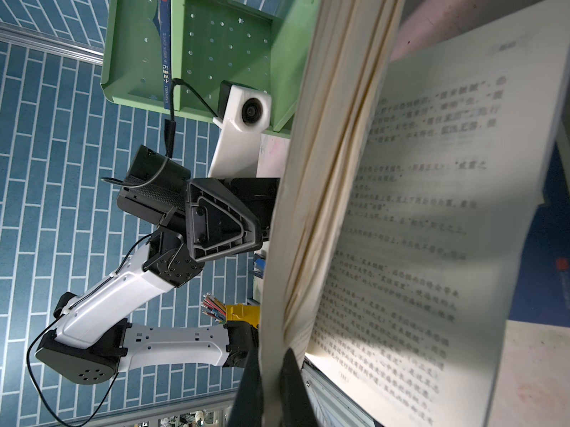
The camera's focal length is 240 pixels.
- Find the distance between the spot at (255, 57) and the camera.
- It's 16.2 inches away.
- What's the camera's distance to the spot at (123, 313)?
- That's 12.4 inches.
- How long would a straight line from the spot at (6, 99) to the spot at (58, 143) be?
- Somewhere around 6.3 inches.
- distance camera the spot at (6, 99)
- Its depth is about 25.2 inches.
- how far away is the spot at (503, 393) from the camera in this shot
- About 8.2 inches from the camera.
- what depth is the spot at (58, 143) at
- Around 26.7 inches.
